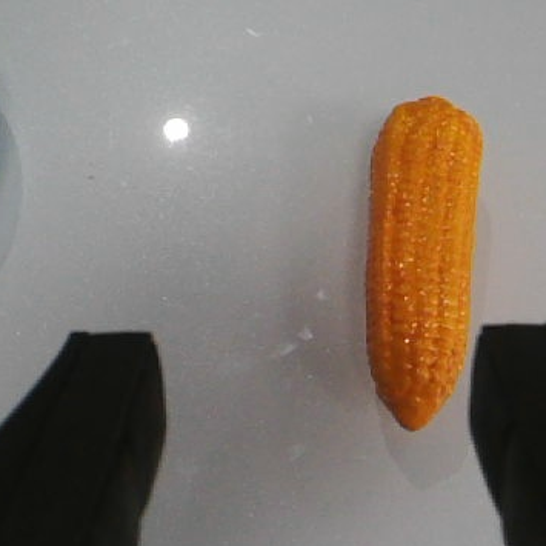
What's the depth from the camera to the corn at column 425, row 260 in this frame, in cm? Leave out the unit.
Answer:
28.8
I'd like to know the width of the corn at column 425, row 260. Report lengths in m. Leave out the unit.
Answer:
0.041
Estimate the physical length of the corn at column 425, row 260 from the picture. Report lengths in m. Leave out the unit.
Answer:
0.137
